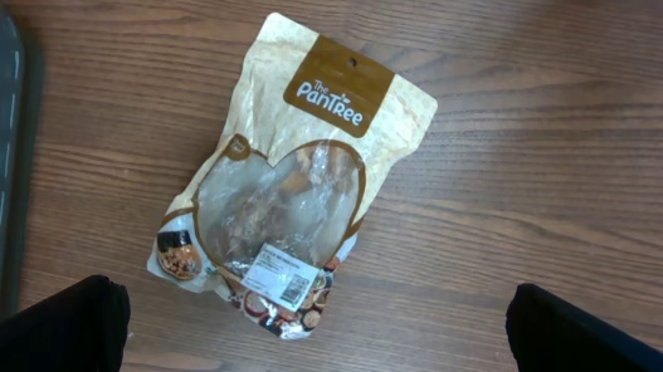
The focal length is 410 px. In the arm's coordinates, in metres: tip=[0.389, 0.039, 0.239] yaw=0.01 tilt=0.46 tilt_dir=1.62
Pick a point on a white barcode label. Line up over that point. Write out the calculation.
White barcode label: pixel (279, 277)
Spot straight below the gripper: (316, 201)
Gap right in the image ≈ -0.027 m
Gap up in the image ≈ -0.057 m
Image right, in the arm's axes = (cos(yaw), sin(yaw)) = (cos(0.01), sin(0.01)) = (1.000, 0.010)
Image up, in the arm's axes = (-sin(yaw), cos(yaw)) = (-0.010, 1.000)
Move = gap right × image right + gap up × image up = -0.027 × (1.000, 0.010) + (-0.057) × (-0.010, 1.000) = (-0.026, -0.057) m
Target = tip + move = (0.389, 0.039) + (-0.026, -0.057) = (0.363, -0.018) m
Distance to move = √((-0.026)² + (-0.057)²) = 0.063 m
Lined up before moving (within 0.02 m)? 0.063 ≥ 0.02, so no
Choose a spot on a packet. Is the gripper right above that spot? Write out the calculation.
Packet: pixel (330, 117)
Spot straight below the gripper: (316, 201)
Gap right in the image ≈ 0.009 m
Gap up in the image ≈ 0.064 m
Image right, in the arm's axes = (cos(yaw), sin(yaw)) = (cos(0.01), sin(0.01)) = (1.000, 0.010)
Image up, in the arm's axes = (-sin(yaw), cos(yaw)) = (-0.010, 1.000)
Move = gap right × image right + gap up × image up = 0.009 × (1.000, 0.010) + 0.064 × (-0.010, 1.000) = (0.008, 0.064) m
Target = tip + move = (0.389, 0.039) + (0.008, 0.064) = (0.397, 0.103) m
Distance to move = √(0.008² + 0.064²) = 0.064 m
Lined up (within 0.02 m)? 0.064 ≥ 0.02, so no
